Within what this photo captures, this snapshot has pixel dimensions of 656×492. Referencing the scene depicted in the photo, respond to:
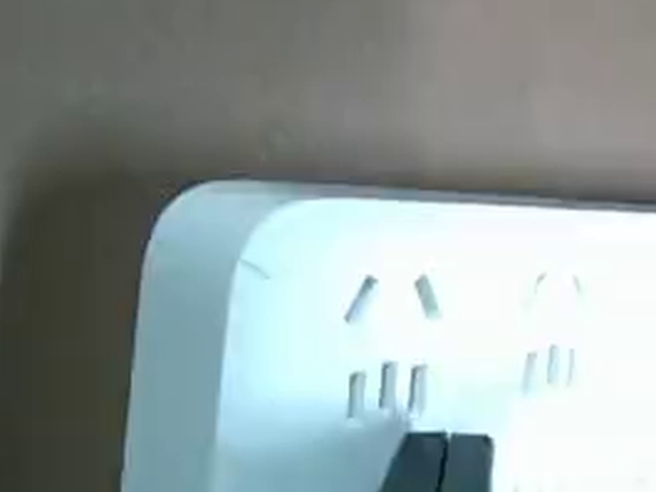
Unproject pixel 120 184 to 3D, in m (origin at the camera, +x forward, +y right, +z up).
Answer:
(0.156, -0.031, 0.010)

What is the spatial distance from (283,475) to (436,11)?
0.096 metres

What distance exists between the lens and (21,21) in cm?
14.4

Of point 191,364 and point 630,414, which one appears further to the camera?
point 630,414

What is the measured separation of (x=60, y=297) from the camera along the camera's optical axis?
0.153 m

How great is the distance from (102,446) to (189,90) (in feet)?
0.189

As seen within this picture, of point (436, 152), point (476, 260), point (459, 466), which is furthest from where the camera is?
point (436, 152)

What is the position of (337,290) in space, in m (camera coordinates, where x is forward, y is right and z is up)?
(0.147, 0.002, -0.007)

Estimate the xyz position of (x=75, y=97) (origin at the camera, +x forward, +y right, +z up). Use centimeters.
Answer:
(15.0, -3.7, 2.2)

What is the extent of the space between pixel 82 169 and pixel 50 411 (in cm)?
3.7

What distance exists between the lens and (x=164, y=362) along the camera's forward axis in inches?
5.93

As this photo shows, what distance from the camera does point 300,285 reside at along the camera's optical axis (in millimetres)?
143

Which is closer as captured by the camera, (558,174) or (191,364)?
(191,364)

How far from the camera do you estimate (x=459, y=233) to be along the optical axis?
0.530 ft

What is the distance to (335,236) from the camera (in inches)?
5.76

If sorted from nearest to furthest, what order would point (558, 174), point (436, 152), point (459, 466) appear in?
point (459, 466), point (436, 152), point (558, 174)

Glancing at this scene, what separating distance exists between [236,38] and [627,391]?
10.7cm

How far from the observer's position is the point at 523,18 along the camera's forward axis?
207 millimetres

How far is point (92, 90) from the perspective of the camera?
15.1cm

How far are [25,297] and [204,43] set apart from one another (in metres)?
0.048

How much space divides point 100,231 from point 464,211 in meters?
0.058

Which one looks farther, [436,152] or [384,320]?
[436,152]

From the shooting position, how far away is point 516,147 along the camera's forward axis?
0.689ft
